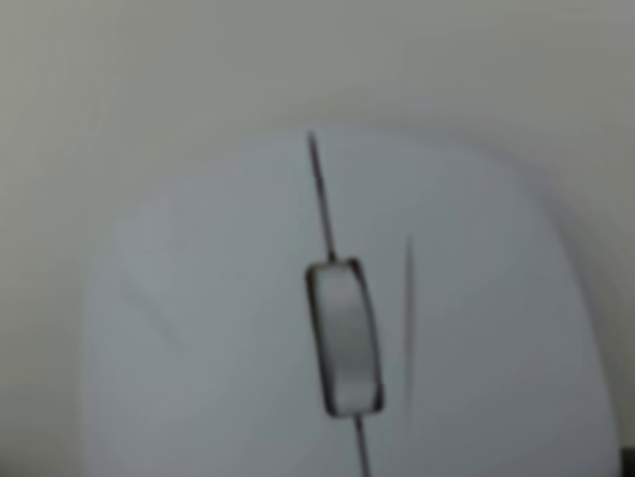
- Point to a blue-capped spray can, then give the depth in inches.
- Not in view
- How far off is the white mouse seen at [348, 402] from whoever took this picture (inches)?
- Approx. 3.9 inches
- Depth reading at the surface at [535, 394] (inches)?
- Approx. 4.1 inches
